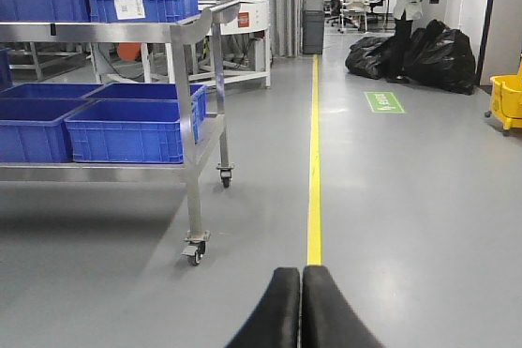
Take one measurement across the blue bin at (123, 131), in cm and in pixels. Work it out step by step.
Real span ≈ 40.9 cm
Edge pixels: (68, 131), (179, 131)
Span in the image = 179 - 68 = 111 px
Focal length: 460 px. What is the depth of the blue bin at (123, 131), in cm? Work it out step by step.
Depth = focal length * real span / span in the image = 460 * 40.9 / 111 = 169.5 cm
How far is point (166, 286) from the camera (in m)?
1.690
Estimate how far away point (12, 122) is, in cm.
168.1
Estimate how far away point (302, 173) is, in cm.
269.2
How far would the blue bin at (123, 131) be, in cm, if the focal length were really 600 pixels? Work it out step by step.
Depth = focal length * real span / span in the image = 600 * 40.9 / 111 = 221.1 cm
